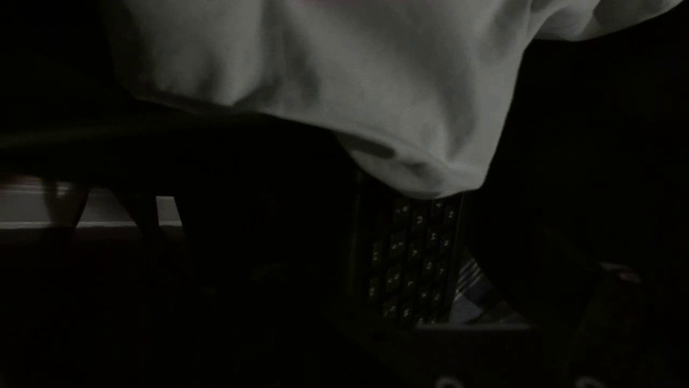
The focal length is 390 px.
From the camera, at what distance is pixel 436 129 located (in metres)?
0.161

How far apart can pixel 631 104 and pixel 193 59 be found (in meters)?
0.313

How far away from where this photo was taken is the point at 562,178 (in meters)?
0.325

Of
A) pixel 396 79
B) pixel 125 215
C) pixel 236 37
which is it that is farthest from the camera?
pixel 125 215

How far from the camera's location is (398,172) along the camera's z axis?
164 mm

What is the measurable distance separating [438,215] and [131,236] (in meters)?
0.751

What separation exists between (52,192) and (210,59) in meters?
0.815

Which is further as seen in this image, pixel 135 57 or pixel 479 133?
pixel 479 133

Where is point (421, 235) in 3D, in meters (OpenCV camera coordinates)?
(0.042, 0.022, 0.222)

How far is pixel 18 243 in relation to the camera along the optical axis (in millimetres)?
664

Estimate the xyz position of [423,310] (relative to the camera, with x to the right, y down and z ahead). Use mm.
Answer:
(48, 72, 248)

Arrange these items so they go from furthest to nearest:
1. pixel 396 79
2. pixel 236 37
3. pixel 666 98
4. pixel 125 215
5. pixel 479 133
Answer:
pixel 125 215
pixel 666 98
pixel 479 133
pixel 396 79
pixel 236 37

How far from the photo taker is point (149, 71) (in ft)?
0.383

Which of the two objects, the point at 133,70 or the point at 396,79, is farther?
the point at 396,79

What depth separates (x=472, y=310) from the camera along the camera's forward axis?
0.735 meters

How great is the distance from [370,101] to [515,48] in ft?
0.298

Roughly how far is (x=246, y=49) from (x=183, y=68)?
1.9cm

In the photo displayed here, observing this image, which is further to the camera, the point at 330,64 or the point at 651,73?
the point at 651,73

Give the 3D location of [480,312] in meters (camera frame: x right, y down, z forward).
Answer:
(0.248, 0.216, 0.734)

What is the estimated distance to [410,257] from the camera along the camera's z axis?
0.710 ft

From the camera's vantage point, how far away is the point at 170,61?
115 mm

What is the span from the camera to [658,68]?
282 mm

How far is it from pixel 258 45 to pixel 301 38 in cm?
1.4
